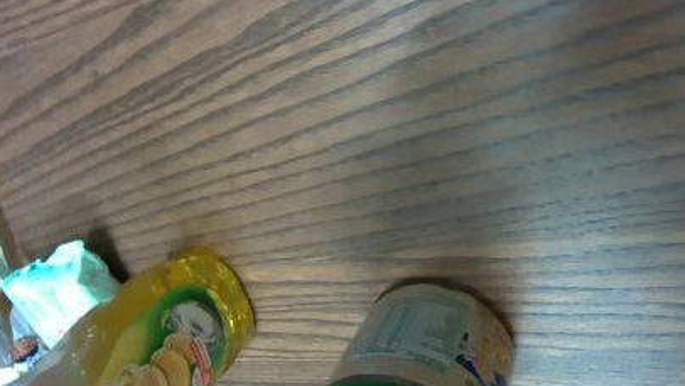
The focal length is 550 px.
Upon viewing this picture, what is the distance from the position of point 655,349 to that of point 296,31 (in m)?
0.181

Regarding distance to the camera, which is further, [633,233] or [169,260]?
[169,260]

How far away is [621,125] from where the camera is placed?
0.171 m

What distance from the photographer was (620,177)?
17.7cm

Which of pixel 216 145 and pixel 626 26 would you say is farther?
pixel 216 145

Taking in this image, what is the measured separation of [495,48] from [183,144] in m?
0.140

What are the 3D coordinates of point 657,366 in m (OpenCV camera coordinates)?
(0.123, 0.068, 0.200)

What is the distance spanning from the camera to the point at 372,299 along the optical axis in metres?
0.242

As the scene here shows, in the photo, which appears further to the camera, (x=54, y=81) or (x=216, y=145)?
(x=54, y=81)

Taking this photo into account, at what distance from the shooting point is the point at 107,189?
0.914 feet

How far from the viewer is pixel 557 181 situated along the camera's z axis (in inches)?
7.35

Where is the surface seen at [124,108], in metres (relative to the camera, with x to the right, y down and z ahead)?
(-0.095, -0.036, 0.251)

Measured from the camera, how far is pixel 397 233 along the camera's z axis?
22.2 cm

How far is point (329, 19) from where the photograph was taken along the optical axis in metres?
0.196

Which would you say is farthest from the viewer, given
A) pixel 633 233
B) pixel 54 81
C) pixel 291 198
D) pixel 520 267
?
pixel 54 81

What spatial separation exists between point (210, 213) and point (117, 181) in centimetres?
5.2

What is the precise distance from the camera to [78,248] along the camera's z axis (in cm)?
27.5

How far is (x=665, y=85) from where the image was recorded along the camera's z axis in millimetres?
161

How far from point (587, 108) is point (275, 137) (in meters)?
0.118

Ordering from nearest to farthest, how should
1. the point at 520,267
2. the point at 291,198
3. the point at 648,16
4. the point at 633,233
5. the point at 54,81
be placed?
the point at 648,16
the point at 633,233
the point at 520,267
the point at 291,198
the point at 54,81

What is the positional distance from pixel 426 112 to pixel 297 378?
163 millimetres

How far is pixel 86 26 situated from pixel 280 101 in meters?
0.092

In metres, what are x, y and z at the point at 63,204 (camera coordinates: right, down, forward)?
(-0.145, 0.007, 0.297)
